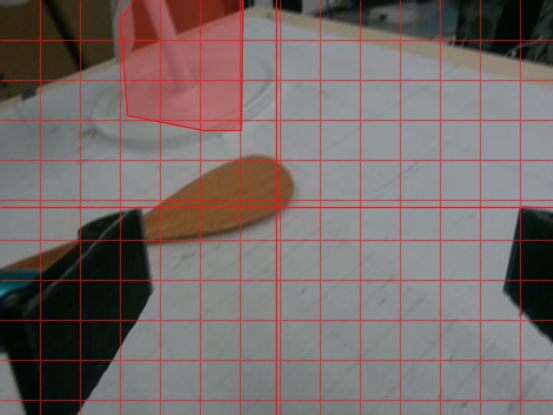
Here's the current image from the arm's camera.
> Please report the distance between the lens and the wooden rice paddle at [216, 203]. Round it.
about 28 cm
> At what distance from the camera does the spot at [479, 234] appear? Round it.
about 22 cm
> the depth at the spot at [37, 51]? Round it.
about 152 cm
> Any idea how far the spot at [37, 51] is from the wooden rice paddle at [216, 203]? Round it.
about 167 cm
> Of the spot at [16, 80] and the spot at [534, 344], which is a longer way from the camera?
the spot at [16, 80]
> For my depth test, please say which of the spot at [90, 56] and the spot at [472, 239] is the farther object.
the spot at [90, 56]
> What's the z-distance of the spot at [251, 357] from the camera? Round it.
about 19 cm
